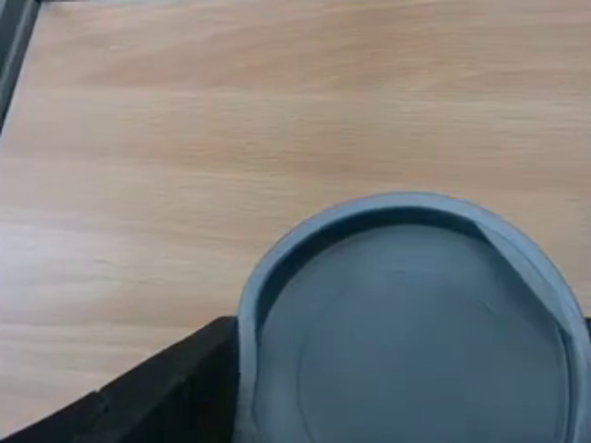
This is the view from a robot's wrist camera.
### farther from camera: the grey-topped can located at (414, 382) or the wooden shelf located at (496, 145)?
The wooden shelf

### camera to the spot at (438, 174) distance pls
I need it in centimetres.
20.6 centimetres

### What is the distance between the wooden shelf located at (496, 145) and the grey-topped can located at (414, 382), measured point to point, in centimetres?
12.2 centimetres

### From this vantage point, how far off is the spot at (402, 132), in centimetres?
21.5 centimetres

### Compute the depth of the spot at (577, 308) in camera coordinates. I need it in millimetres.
97 millimetres

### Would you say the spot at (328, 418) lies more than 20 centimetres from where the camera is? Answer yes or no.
No

